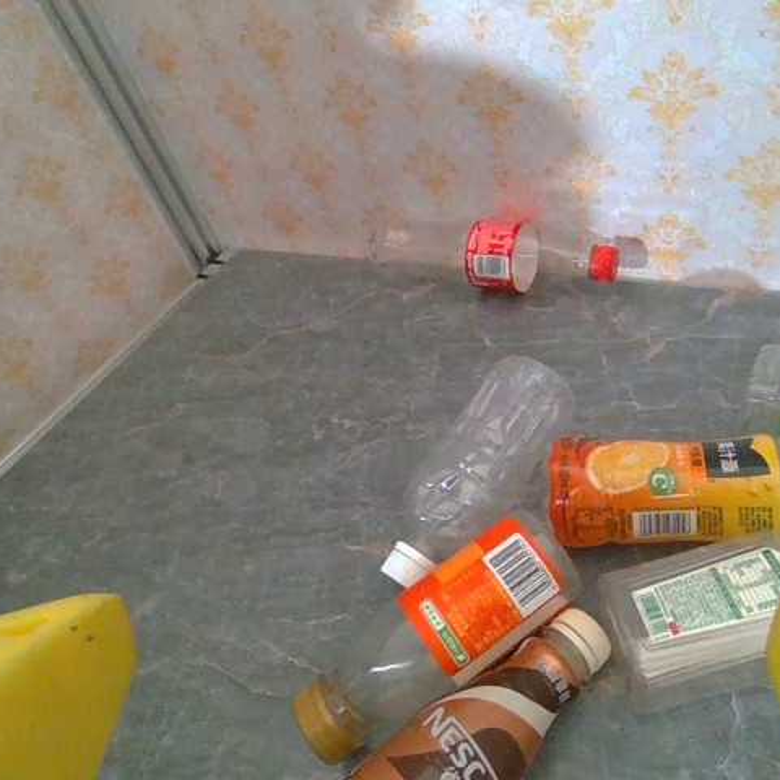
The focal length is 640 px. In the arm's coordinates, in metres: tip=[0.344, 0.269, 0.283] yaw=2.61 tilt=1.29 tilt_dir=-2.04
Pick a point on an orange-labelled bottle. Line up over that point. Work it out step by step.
Orange-labelled bottle: at (483, 593)
Where the gripper would land: below the picture
Gap right in the picture ≈ -0.030 m
Gap up in the picture ≈ 0.120 m
Picture right, in the arm's axes = (cos(yaw), sin(yaw)) = (cos(2.61), sin(2.61)) = (-0.862, 0.507)
Picture up, in the arm's axes = (-sin(yaw), cos(yaw)) = (-0.507, -0.862)
Move = gap right × picture right + gap up × picture up = -0.030 × (-0.862, 0.507) + 0.120 × (-0.507, -0.862) = (-0.035, -0.119) m
Goal = tip + move = (0.344, 0.269) + (-0.035, -0.119) = (0.309, 0.150) m
Length of the move = √((-0.035)² + (-0.119)²) = 0.124 m
Lined up before moving (within 0.02 m)? 0.124 ≥ 0.02, so no
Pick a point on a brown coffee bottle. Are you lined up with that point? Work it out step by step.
Brown coffee bottle: at (483, 733)
Where the gripper would land: below the picture
Gap right in the picture ≈ -0.035 m
Gap up in the picture ≈ 0.057 m
Picture right, in the arm's axes = (cos(yaw), sin(yaw)) = (cos(2.61), sin(2.61)) = (-0.862, 0.507)
Picture up, in the arm's axes = (-sin(yaw), cos(yaw)) = (-0.507, -0.862)
Move = gap right × picture right + gap up × picture up = -0.035 × (-0.862, 0.507) + 0.057 × (-0.507, -0.862) = (0.001, -0.067) m
Goal = tip + move = (0.344, 0.269) + (0.001, -0.067) = (0.345, 0.202) m
Length of the move = √(0.001² + (-0.067)²) = 0.067 m
Lined up (within 0.02 m)? 0.067 ≥ 0.02, so no
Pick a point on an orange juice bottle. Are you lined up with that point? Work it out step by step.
Orange juice bottle: at (662, 489)
Where the gripper would land: below the picture
Gap right in the picture ≈ 0.070 m
Gap up in the picture ≈ 0.170 m
Picture right, in the arm's axes = (cos(yaw), sin(yaw)) = (cos(2.61), sin(2.61)) = (-0.862, 0.507)
Picture up, in the arm's axes = (-sin(yaw), cos(yaw)) = (-0.507, -0.862)
Move = gap right × picture right + gap up × picture up = 0.070 × (-0.862, 0.507) + 0.170 × (-0.507, -0.862) = (-0.147, -0.111) m
Goal = tip + move = (0.344, 0.269) + (-0.147, -0.111) = (0.197, 0.158) m
Length of the move = √((-0.147)² + (-0.111)²) = 0.184 m
Lined up (within 0.02 m)? 0.184 ≥ 0.02, so no
